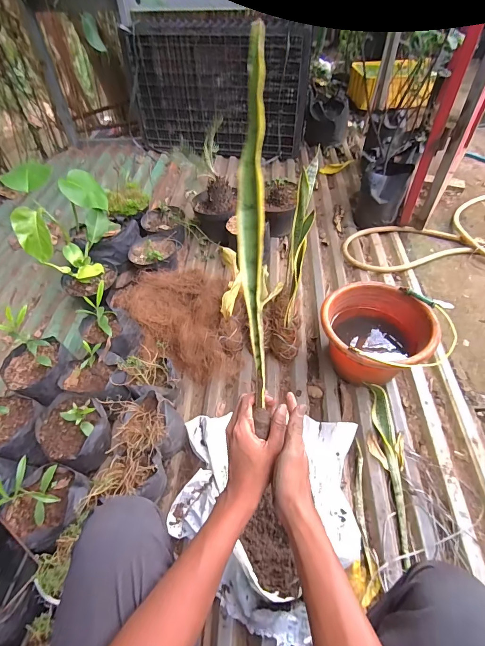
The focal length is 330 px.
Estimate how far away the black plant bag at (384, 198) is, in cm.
129.6
